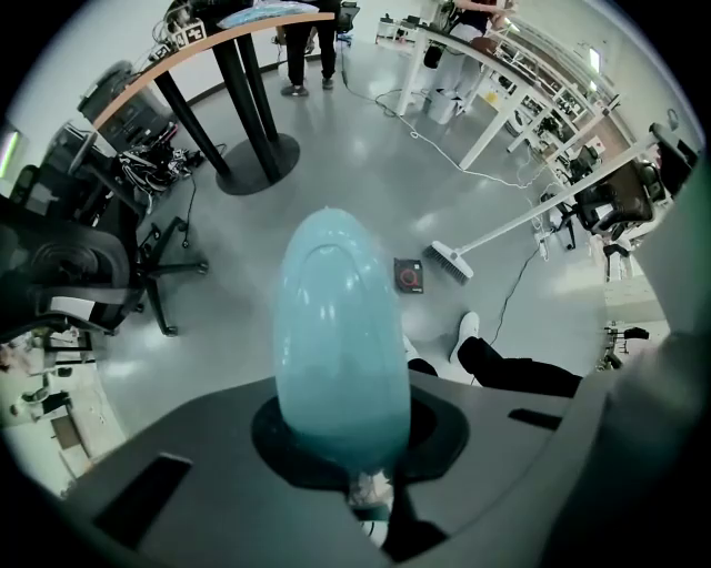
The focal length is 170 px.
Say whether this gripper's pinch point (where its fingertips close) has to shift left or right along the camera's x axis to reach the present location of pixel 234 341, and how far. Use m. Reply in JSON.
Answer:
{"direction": "left", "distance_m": 0.590}

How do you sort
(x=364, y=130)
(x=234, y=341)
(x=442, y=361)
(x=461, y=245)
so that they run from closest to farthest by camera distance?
1. (x=234, y=341)
2. (x=442, y=361)
3. (x=461, y=245)
4. (x=364, y=130)

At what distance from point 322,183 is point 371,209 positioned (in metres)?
0.317

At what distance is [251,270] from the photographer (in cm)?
74.5

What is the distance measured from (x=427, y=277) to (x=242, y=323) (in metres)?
0.937

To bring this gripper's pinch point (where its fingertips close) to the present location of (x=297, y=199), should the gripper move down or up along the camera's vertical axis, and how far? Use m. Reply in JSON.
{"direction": "up", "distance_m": 0.503}

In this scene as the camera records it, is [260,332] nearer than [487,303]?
Yes

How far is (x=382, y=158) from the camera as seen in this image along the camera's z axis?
0.926 metres

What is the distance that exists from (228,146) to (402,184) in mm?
1324

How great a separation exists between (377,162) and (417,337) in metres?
1.046

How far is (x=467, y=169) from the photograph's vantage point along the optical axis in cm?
98.4

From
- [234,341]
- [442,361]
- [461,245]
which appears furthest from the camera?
[461,245]

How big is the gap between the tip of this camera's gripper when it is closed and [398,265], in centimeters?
74.0

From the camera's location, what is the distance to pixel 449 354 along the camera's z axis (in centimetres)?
76.9

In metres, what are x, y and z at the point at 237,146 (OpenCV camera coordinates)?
(-0.862, -0.988, 0.868)

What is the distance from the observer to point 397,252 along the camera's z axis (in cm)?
82.0

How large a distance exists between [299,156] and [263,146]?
0.315 metres

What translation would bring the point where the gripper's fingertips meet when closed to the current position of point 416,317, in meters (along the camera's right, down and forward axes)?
(0.286, 0.121, 0.669)

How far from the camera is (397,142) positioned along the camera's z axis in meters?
0.969

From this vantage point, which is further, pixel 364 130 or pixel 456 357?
pixel 364 130

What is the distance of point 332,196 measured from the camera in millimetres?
844

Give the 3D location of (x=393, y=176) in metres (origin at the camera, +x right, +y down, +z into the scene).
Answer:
(0.231, -0.637, 0.903)

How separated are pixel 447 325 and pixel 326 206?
884mm

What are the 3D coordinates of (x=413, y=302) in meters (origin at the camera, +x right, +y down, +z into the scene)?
(0.284, 0.099, 0.789)

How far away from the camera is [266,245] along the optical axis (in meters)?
0.771

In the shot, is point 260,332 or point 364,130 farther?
point 364,130

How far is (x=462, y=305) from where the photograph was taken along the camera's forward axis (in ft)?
2.664
